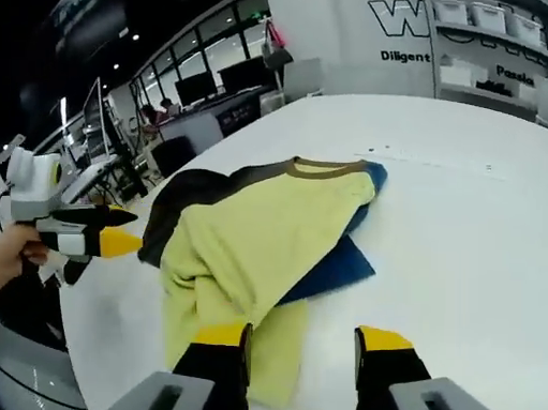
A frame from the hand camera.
In this picture, how far from the camera is pixel (180,76)?
1. 161.2 inches 2. 37.2 inches 3. 77.5 inches
1
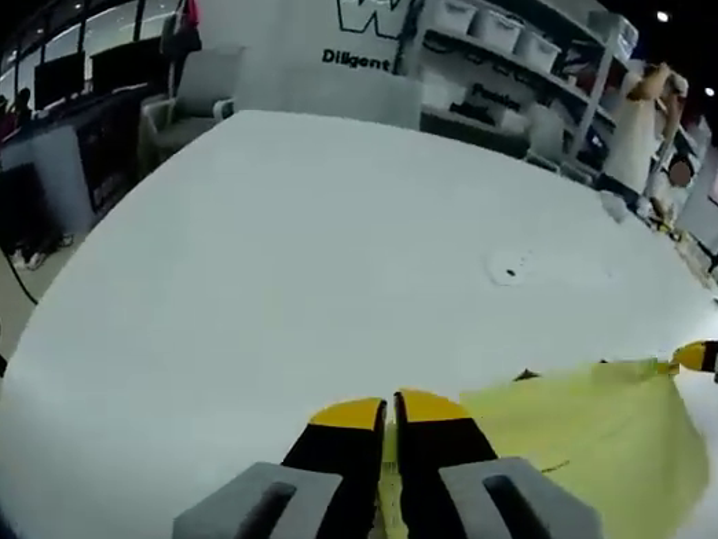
In this picture, how far from the camera is pixel (400,294)?
1. 9.6 inches 2. 6.2 inches
1
